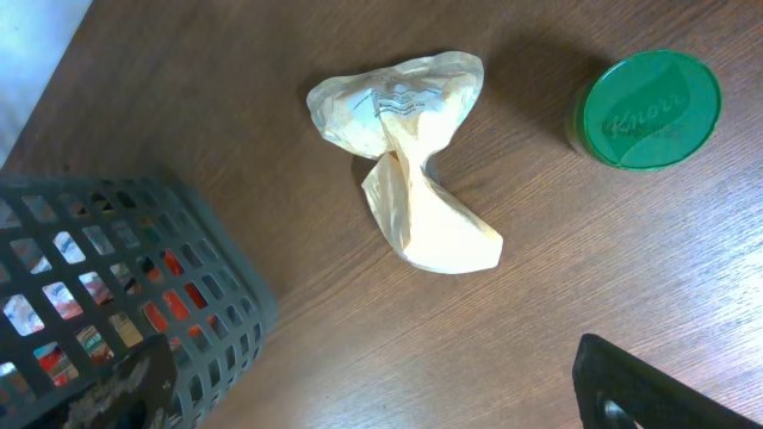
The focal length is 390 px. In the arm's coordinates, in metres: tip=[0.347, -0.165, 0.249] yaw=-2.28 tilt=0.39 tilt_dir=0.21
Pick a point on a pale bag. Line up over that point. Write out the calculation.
Pale bag: at (390, 112)
Spot straight below the gripper: (473, 198)
Error right in the picture ≈ -0.053 m
Error up in the picture ≈ 0.069 m
Picture right, in the arm's axes = (cos(yaw), sin(yaw)) = (cos(-2.28), sin(-2.28)) = (-0.651, -0.759)
Picture up, in the arm's axes = (-sin(yaw), cos(yaw)) = (0.759, -0.651)
Move = error right × picture right + error up × picture up = -0.053 × (-0.651, -0.759) + 0.069 × (0.759, -0.651) = (0.087, -0.005) m
New position = tip + move = (0.347, -0.165) + (0.087, -0.005) = (0.434, -0.170) m
Distance to move = √(0.087² + (-0.005)²) = 0.087 m
Lined up before moving (within 0.02 m)? 0.087 ≥ 0.02, so no
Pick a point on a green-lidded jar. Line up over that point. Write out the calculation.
Green-lidded jar: at (641, 119)
Spot straight below the gripper: (473, 198)
Error right in the picture ≈ 0.098 m
Error up in the picture ≈ 0.063 m
Picture right, in the arm's axes = (cos(yaw), sin(yaw)) = (cos(-2.28), sin(-2.28)) = (-0.651, -0.759)
Picture up, in the arm's axes = (-sin(yaw), cos(yaw)) = (0.759, -0.651)
Move = error right × picture right + error up × picture up = 0.098 × (-0.651, -0.759) + 0.063 × (0.759, -0.651) = (-0.016, -0.115) m
New position = tip + move = (0.347, -0.165) + (-0.016, -0.115) = (0.331, -0.280) m
Distance to move = √((-0.016)² + (-0.115)²) = 0.116 m
Lined up before moving (within 0.02 m)? 0.116 ≥ 0.02, so no
